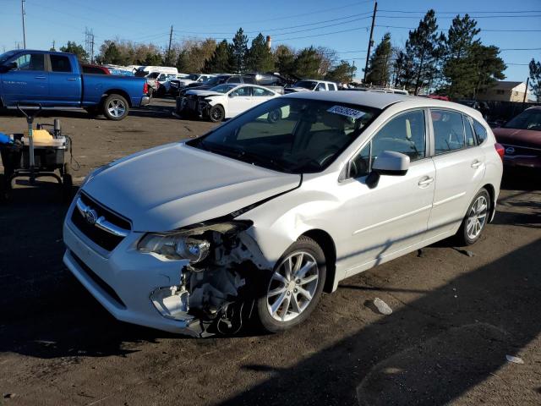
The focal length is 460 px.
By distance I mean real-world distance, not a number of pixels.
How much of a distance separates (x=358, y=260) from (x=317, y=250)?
0.61 metres

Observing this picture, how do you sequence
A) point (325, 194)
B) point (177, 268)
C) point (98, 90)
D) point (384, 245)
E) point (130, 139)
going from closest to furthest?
point (177, 268) → point (325, 194) → point (384, 245) → point (130, 139) → point (98, 90)

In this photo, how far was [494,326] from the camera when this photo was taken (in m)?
3.83

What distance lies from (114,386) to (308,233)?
5.40 feet

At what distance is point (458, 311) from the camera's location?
405 cm

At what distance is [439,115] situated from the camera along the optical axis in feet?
15.8

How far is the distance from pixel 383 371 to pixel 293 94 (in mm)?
2984

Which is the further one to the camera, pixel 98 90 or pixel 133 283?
pixel 98 90

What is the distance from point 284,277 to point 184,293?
76cm

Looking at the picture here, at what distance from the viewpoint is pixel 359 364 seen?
315cm

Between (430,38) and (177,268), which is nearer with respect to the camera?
(177,268)

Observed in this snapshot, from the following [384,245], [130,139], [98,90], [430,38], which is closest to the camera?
[384,245]

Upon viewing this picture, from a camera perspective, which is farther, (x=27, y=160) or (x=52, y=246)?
(x=27, y=160)

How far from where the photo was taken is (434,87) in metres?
53.6

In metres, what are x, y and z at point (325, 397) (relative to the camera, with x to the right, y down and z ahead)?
(0.33, 1.18, 2.80)

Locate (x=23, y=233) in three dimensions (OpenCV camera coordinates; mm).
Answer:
(-2649, 331, 4957)

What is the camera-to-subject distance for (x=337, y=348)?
3.33 metres

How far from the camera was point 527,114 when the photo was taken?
10.3 meters

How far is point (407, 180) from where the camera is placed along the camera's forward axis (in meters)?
4.14

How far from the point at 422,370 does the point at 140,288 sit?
6.41 feet

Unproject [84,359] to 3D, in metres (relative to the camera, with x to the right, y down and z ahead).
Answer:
(-1.19, 1.01, 2.98)

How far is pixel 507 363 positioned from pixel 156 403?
2.45 meters

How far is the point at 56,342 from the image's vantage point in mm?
3123
